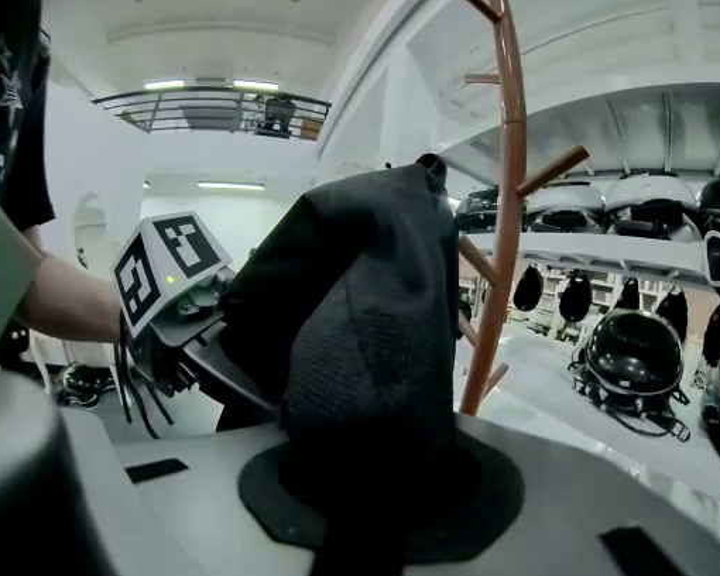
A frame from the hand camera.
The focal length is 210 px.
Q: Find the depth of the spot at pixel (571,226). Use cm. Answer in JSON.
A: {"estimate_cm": 41.7}
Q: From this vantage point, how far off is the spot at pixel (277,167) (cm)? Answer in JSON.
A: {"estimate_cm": 379.3}
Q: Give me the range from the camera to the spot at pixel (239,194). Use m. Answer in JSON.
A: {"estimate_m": 4.059}
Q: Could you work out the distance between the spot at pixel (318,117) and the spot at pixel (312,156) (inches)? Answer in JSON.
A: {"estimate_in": 28.0}
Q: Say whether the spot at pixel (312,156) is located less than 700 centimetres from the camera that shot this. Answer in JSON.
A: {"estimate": true}
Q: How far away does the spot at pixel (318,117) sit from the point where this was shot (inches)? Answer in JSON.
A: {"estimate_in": 132.2}
